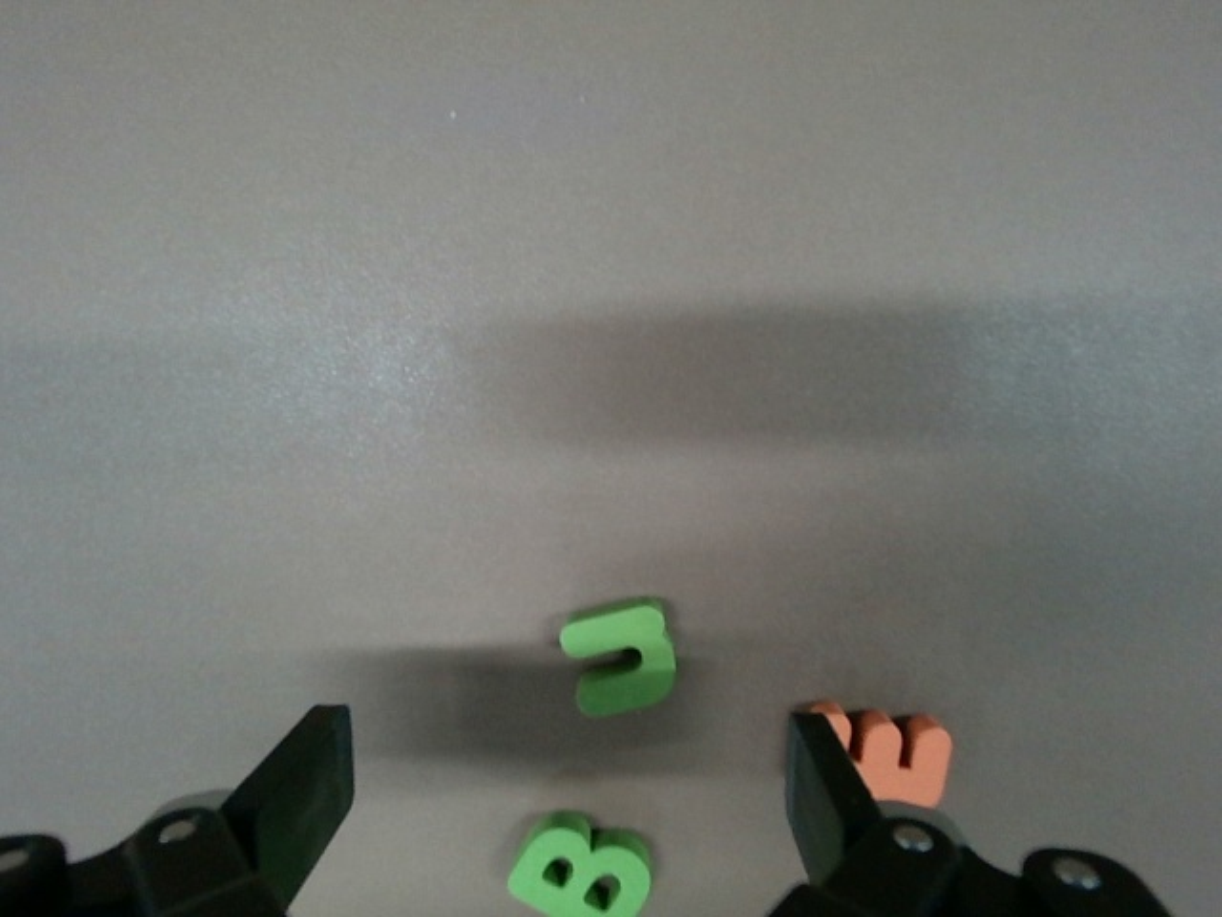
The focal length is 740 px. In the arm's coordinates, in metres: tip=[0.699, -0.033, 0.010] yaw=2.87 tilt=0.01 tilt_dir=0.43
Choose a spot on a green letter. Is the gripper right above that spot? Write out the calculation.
Green letter: pixel (631, 625)
Going straight down, the gripper lands at: (574, 720)
Offset right in the picture ≈ 0.014 m
Offset up in the picture ≈ 0.026 m
Picture right, in the arm's axes = (cos(yaw), sin(yaw)) = (cos(2.87), sin(2.87)) = (-0.963, 0.268)
Picture up, in the arm's axes = (-sin(yaw), cos(yaw)) = (-0.268, -0.963)
Move = offset right * picture right + offset up * picture up = 0.014 * (-0.963, 0.268) + 0.026 * (-0.268, -0.963) = (-0.020, -0.021) m
New position = tip + move = (0.699, -0.033) + (-0.020, -0.021) = (0.679, -0.054) m
Length of the move = sqrt((-0.020)^2 + (-0.021)^2) = 0.029 m
Lined up (within 0.02 m)? 0.029 >= 0.02, so no
